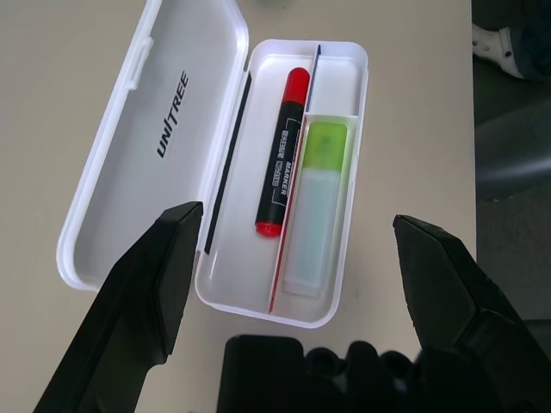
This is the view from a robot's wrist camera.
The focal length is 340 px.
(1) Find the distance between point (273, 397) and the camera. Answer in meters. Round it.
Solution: 0.05 m
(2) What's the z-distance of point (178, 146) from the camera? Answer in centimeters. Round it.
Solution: 20 cm
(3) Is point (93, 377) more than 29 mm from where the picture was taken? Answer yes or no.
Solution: yes
